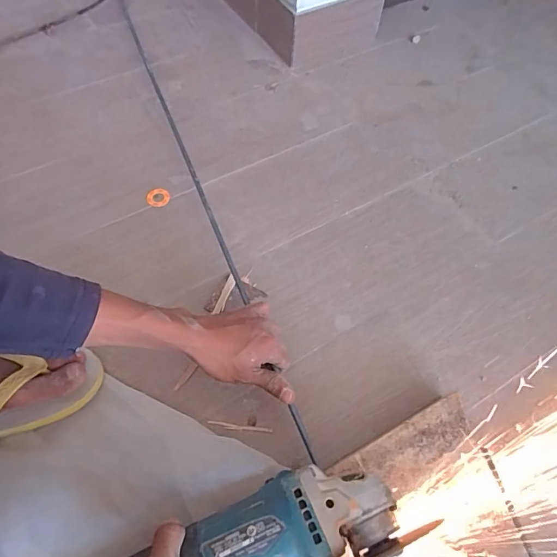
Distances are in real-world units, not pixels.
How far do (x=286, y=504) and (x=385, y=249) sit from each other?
36.7cm

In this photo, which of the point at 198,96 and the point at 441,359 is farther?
the point at 198,96

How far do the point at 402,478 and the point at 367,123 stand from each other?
0.536 meters

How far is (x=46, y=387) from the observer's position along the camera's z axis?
42.8cm

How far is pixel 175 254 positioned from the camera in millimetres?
562

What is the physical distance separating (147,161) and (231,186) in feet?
0.433

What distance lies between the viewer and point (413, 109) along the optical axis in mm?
747

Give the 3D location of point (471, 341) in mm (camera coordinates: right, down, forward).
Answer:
(235, 77, 520)

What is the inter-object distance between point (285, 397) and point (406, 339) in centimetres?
18.1

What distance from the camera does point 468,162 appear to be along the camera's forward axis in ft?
2.244

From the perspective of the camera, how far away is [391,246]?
1.938ft

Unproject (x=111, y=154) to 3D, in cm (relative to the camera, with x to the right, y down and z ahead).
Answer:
(-25.0, -18.6, 64.2)

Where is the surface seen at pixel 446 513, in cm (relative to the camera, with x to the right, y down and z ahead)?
(16.0, 22.4, 40.7)

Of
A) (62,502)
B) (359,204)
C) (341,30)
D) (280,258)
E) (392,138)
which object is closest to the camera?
(62,502)

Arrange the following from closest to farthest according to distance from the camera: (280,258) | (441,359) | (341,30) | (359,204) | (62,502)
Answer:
(62,502), (441,359), (280,258), (359,204), (341,30)

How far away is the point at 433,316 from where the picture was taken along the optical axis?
0.534m

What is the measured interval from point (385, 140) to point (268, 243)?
284mm

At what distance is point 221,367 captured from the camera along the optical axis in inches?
15.94

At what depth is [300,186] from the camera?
2.087ft

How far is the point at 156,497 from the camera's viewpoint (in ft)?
1.307

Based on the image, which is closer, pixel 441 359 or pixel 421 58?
pixel 441 359

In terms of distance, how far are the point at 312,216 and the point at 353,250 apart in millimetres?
80

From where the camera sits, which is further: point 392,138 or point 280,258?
point 392,138
